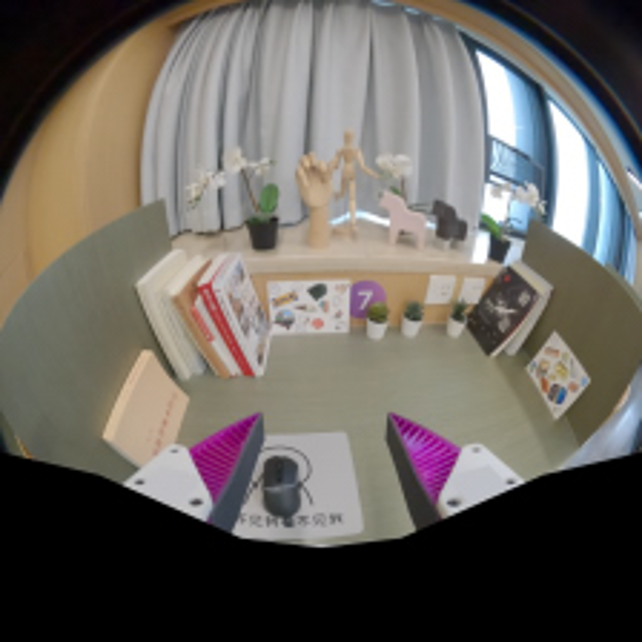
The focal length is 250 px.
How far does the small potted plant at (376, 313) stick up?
9.0 cm
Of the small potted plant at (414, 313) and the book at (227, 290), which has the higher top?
the book
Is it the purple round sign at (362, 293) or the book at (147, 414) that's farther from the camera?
the purple round sign
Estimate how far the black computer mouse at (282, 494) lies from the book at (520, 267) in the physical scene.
81.6 cm
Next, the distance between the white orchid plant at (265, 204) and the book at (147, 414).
54.7 cm
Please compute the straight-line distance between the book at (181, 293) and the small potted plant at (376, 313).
45.7 cm
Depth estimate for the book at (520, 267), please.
56.0 cm
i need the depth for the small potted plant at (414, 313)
64.1 cm
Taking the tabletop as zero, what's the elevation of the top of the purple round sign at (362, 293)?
13.3 cm
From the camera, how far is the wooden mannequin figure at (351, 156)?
58.0 cm
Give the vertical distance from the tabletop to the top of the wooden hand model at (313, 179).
42.7 cm
